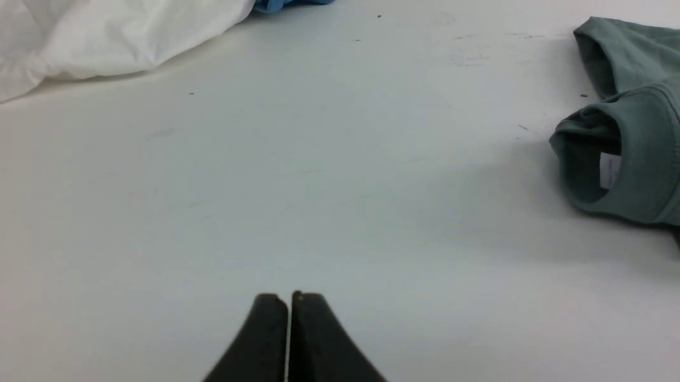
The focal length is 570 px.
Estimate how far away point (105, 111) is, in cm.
37.9
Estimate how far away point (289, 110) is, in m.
0.377
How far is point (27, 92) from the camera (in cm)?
38.3
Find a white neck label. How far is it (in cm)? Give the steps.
Position in the image: (610, 170)
Opposite edges: (604, 188), (611, 154)
Size in pixels = √((611 - 604)² + (188 - 154)²) = 35 px
Physical size ≈ 1.7 cm
Distance from the camera = focal length × physical size / size in pixels = 570 × 1.7 / 35 = 27.7 cm
